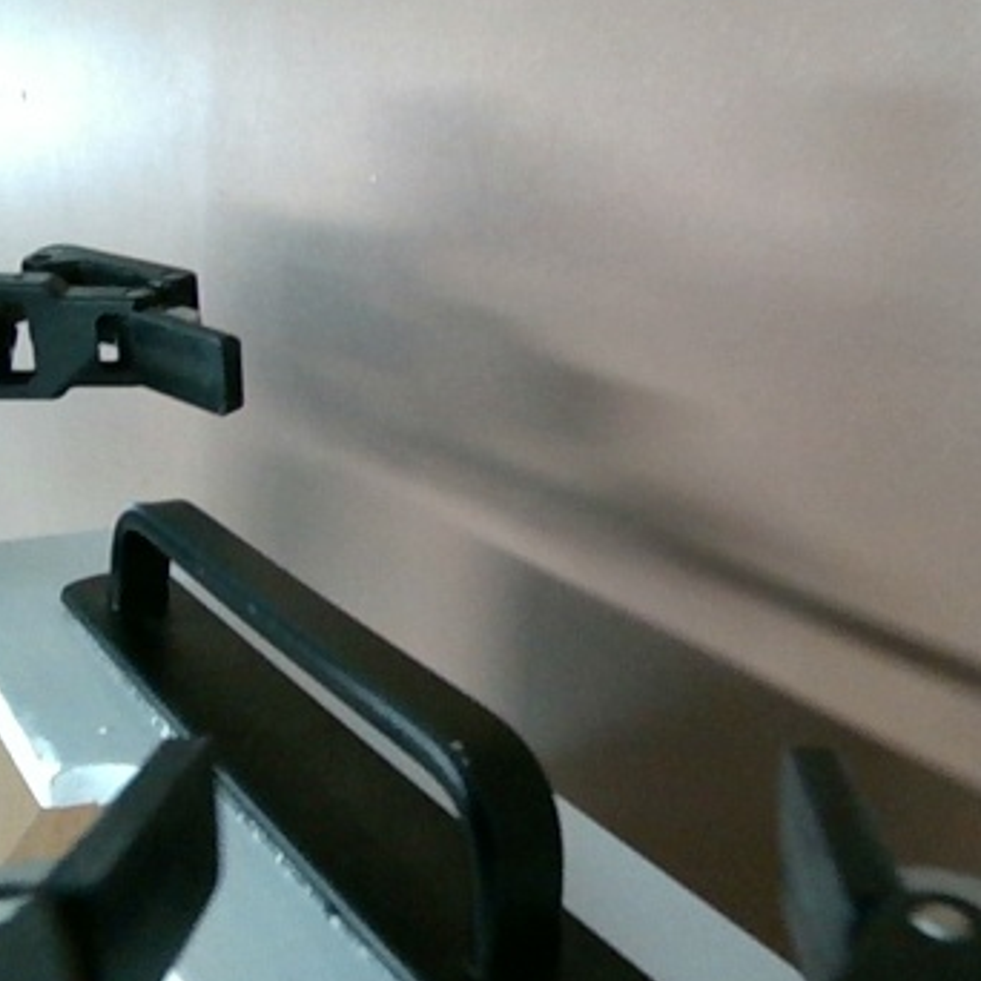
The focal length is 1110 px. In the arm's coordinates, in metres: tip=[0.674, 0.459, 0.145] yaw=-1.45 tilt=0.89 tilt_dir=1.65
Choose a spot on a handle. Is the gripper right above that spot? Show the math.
Handle: pixel (377, 721)
Where the gripper would land: (507, 781)
Offset right in the image ≈ -0.024 m
Offset up in the image ≈ 0.004 m
Image right, in the arm's axes = (cos(yaw), sin(yaw)) = (cos(-1.45), sin(-1.45)) = (0.121, -0.993)
Image up, in the arm's axes = (-sin(yaw), cos(yaw)) = (0.993, 0.121)
Move = offset right · image right + offset up · image up = -0.024 · (0.121, -0.993) + 0.004 · (0.993, 0.121) = (0.001, 0.024) m
New position = tip + move = (0.674, 0.459) + (0.001, 0.024) = (0.675, 0.483) m
Distance to move = √(0.001² + 0.024²) = 0.024 m
Lined up (within 0.02 m)? 0.024 ≥ 0.02, so no
